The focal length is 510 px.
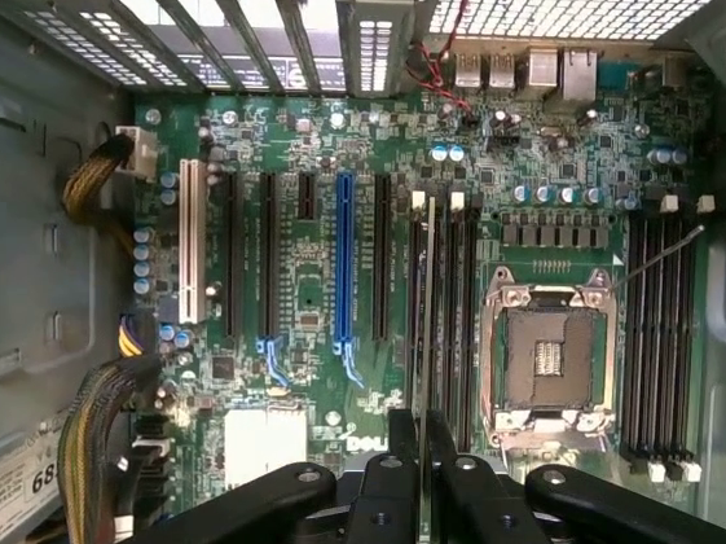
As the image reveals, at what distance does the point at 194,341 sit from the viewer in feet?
0.938

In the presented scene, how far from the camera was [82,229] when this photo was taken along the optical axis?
0.806 feet

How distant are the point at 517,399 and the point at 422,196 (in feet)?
0.415

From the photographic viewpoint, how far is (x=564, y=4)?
0.205 meters

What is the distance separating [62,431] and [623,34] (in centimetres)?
30.0

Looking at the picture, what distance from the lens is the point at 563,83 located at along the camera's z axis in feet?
0.823

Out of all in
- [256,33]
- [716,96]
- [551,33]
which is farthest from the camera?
[716,96]

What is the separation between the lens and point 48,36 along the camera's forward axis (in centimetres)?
20.4

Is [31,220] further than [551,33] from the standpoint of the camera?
No

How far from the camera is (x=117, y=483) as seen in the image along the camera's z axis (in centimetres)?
24.8

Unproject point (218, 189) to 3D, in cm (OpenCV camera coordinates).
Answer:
(-7.9, -4.5, 28.1)

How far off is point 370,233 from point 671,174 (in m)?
0.174

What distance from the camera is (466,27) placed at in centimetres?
23.3

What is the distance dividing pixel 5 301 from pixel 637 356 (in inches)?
12.15

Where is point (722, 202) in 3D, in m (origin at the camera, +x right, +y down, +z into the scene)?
(0.198, -0.038, 0.271)

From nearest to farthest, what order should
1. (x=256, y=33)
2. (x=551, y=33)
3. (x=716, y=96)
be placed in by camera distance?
(x=256, y=33) → (x=551, y=33) → (x=716, y=96)

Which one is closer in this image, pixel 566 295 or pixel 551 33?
pixel 551 33

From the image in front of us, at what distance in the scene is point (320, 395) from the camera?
0.288 m

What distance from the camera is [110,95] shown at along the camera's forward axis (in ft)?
0.873

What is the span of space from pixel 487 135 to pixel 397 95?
0.054 metres

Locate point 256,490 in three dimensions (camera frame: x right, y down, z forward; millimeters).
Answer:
(-20, 41, 95)

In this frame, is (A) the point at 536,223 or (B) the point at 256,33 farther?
(A) the point at 536,223

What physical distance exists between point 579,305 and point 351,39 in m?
0.187
